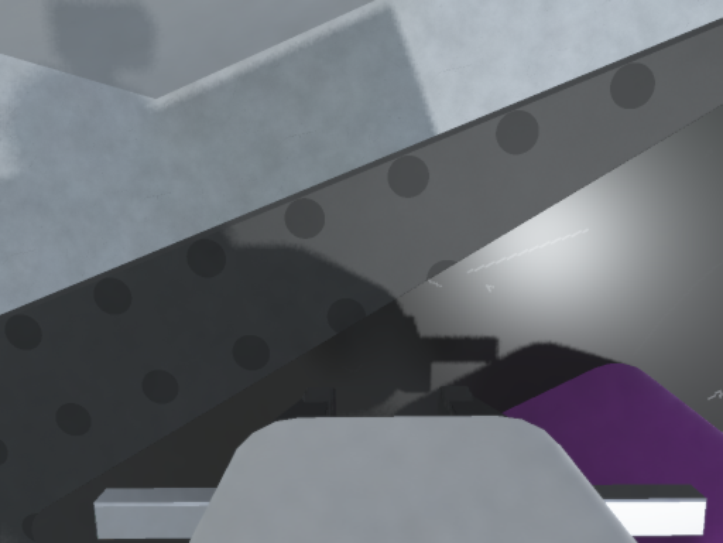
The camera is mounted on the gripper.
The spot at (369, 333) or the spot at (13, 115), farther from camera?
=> The spot at (13, 115).
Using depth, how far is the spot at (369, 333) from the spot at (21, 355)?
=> 5.1 inches.
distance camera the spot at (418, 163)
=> 6.2 inches.
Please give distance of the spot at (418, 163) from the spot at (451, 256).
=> 1.3 inches.
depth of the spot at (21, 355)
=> 7.0 inches.
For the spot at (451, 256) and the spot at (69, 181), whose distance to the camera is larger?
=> The spot at (69, 181).
